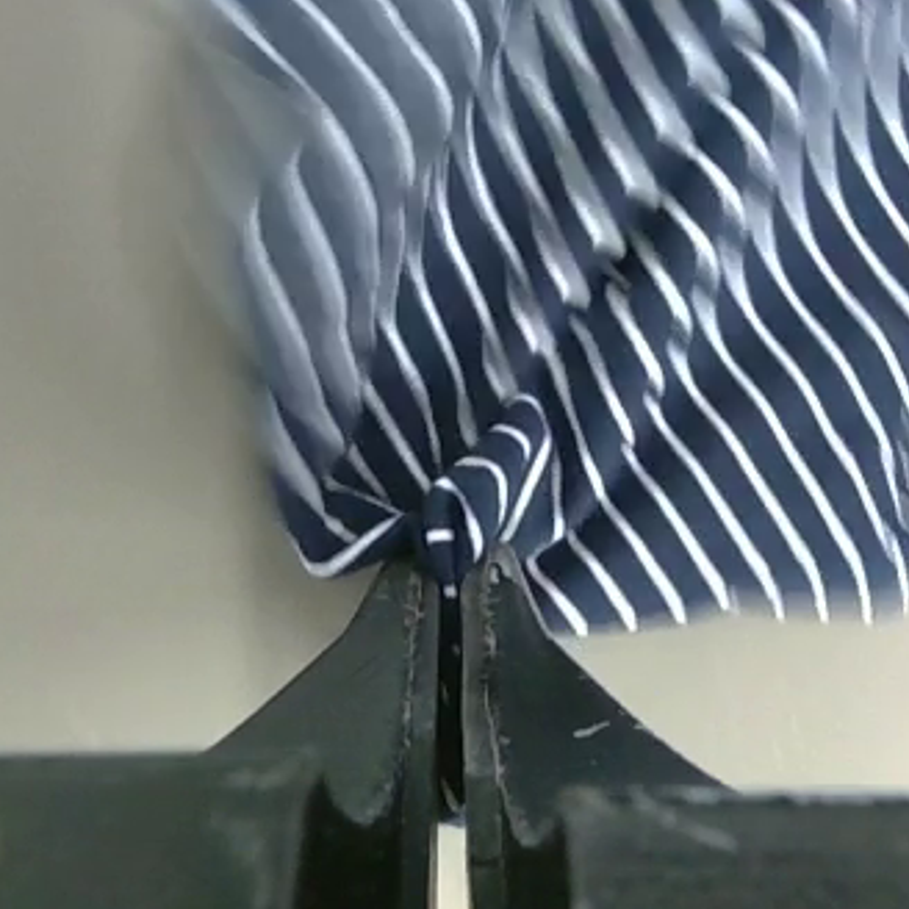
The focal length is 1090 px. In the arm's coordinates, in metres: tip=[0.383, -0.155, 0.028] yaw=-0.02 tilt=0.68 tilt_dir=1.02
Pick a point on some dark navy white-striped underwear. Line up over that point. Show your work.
Dark navy white-striped underwear: at (769, 153)
Going straight down, the gripper lands at: (429, 545)
Gap right in the image ≈ 0.051 m
Gap up in the image ≈ 0.055 m
Image right, in the arm's axes = (cos(yaw), sin(yaw)) = (cos(-0.02), sin(-0.02)) = (1.000, -0.020)
Image up, in the arm's axes = (-sin(yaw), cos(yaw)) = (0.020, 1.000)
Move = gap right × image right + gap up × image up = 0.051 × (1.000, -0.020) + 0.055 × (0.020, 1.000) = (0.052, 0.054) m
New position = tip + move = (0.383, -0.155) + (0.052, 0.054) = (0.435, -0.101) m
Length of the move = √(0.052² + 0.054²) = 0.075 m
Already lined up (within 0.02 m)? 0.075 ≥ 0.02, so no
